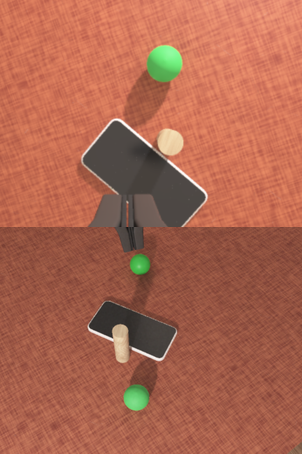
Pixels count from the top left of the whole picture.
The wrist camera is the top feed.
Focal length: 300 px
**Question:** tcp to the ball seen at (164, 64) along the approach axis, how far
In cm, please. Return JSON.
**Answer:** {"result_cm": 19.7}

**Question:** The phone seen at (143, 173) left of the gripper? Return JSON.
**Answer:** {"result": false}

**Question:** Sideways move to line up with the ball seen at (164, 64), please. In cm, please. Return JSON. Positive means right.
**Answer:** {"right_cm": 4.0}

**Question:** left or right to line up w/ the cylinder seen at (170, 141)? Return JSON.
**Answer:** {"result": "right"}

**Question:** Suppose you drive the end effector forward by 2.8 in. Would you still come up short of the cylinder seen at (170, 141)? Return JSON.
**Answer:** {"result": true}

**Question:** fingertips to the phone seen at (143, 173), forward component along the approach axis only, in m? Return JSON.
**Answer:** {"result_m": 0.208}

